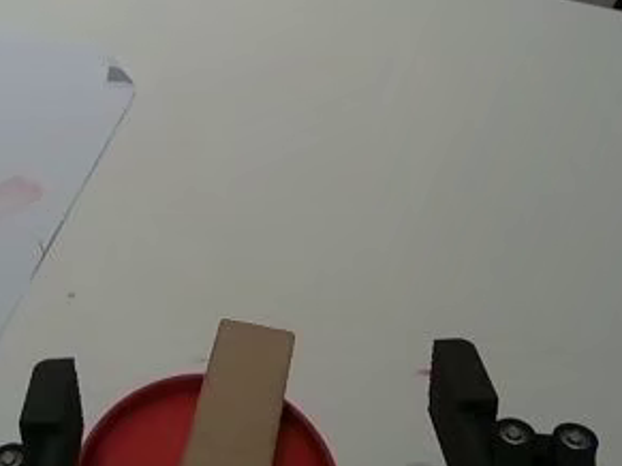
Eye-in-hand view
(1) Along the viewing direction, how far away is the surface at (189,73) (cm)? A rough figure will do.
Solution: 33 centimetres
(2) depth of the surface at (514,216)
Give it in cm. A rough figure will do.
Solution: 31 centimetres
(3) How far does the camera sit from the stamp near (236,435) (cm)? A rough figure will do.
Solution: 19 centimetres
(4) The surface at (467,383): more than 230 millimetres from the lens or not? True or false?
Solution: false
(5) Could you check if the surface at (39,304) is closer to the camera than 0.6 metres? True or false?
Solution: true
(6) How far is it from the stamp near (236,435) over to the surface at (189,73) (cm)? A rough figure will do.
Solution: 18 centimetres
